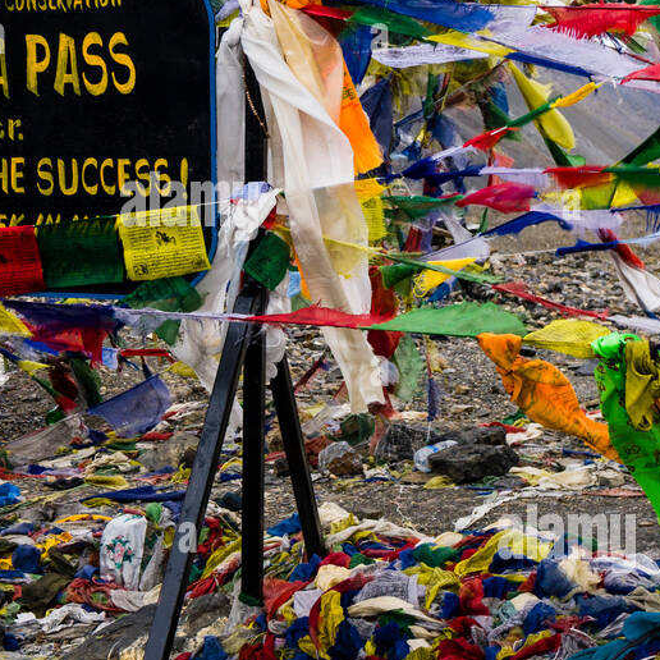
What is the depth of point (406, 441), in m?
7.906
